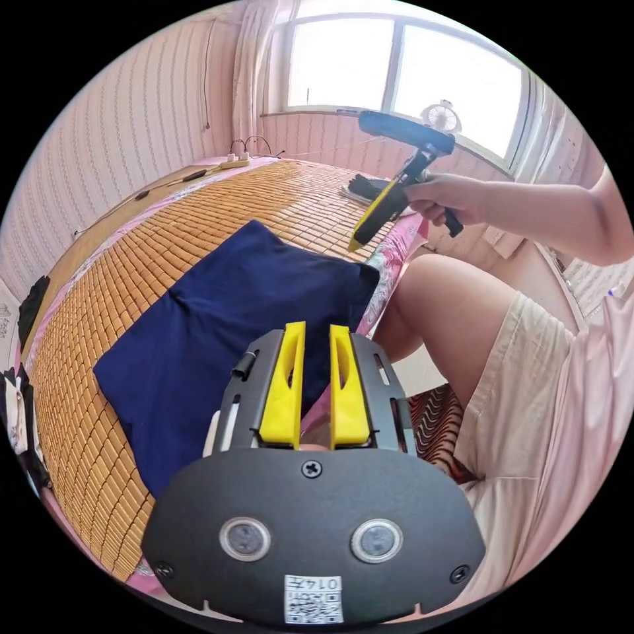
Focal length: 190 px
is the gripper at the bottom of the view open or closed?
Open, with a gap between fingers
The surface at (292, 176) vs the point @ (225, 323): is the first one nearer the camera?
no
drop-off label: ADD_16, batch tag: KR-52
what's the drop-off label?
The drop-off label is ADD_16.
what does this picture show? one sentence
A fisheye view from a gripper with yellow fingers over a dark navy cloth on a woven mat, with a person holding a second handheld gripper nearby.
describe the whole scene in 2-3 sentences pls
A dark navy piece of fabric lies on a tan slatted mat with pink floral fabric along its edge, in a room with pale patterned walls and a bright window. A person in light shorts and a pink top sits on the right, holding a black and yellow handheld gripper. In the foreground is another black gripper with two yellow fingers.
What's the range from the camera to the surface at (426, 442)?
26.8 cm
